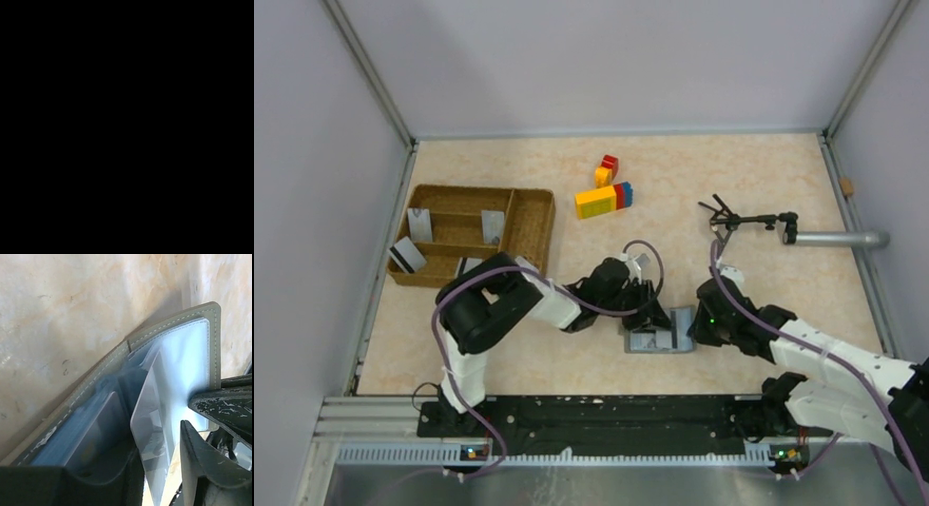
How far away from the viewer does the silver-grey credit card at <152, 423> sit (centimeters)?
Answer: 12.7 centimeters.
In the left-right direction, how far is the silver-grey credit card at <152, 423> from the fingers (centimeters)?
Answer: Left by 0.5 centimeters.
